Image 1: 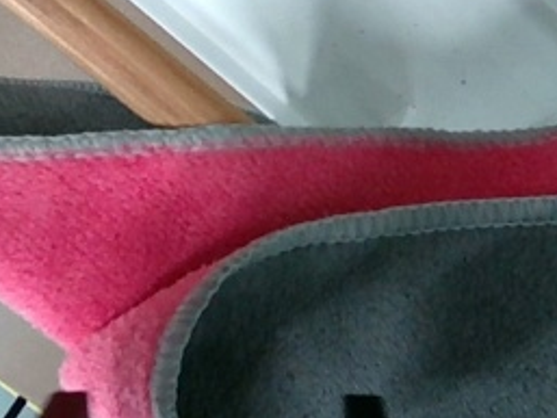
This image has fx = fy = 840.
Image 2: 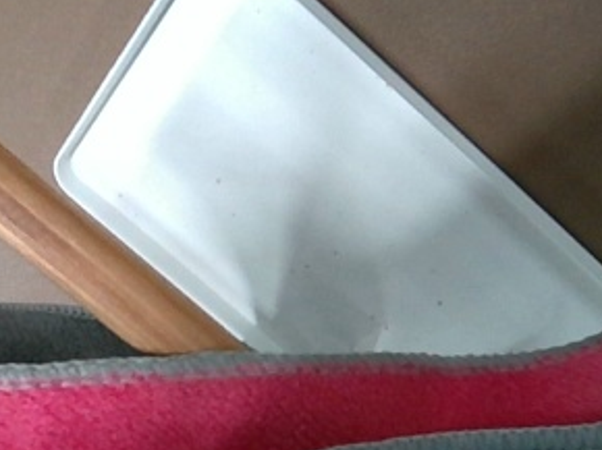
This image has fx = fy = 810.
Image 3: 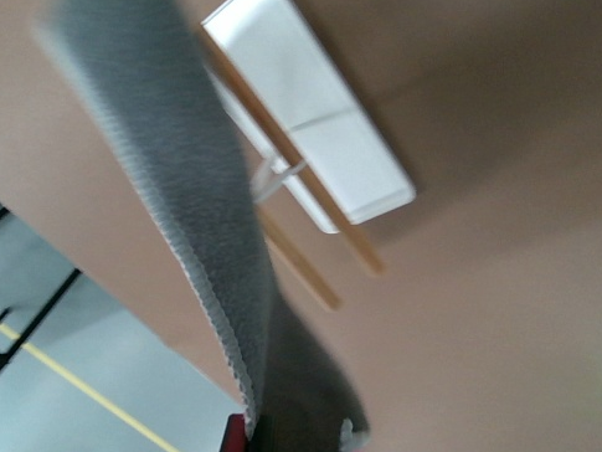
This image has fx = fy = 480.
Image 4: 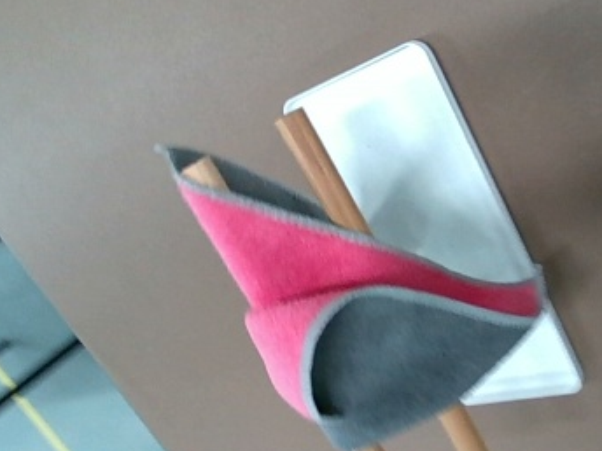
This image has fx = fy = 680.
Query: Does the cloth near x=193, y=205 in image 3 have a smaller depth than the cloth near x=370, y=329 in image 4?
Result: yes
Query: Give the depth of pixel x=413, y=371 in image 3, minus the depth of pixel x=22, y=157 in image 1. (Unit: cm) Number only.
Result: 47.5
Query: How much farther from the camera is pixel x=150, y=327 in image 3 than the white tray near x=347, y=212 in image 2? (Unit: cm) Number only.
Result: 46.1
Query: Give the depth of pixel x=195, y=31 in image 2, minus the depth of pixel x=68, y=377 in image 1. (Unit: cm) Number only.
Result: 5.1
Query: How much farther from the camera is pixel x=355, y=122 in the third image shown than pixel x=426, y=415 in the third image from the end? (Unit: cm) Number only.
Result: 28.0
